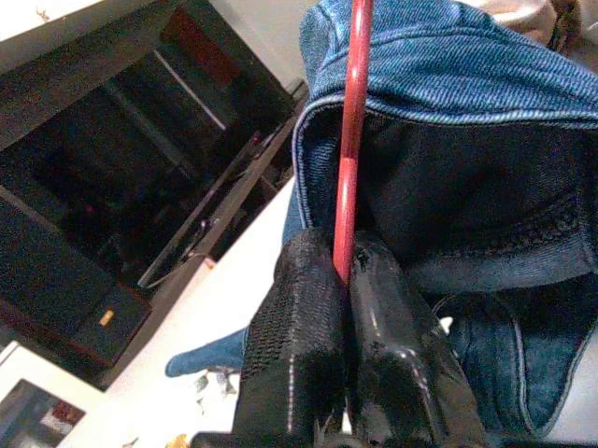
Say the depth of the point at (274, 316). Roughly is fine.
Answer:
6 centimeters
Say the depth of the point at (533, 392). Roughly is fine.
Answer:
19 centimeters
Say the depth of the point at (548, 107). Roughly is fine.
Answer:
8 centimeters
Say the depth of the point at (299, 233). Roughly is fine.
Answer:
9 centimeters
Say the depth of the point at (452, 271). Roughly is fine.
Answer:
13 centimeters
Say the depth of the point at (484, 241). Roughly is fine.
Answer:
12 centimeters
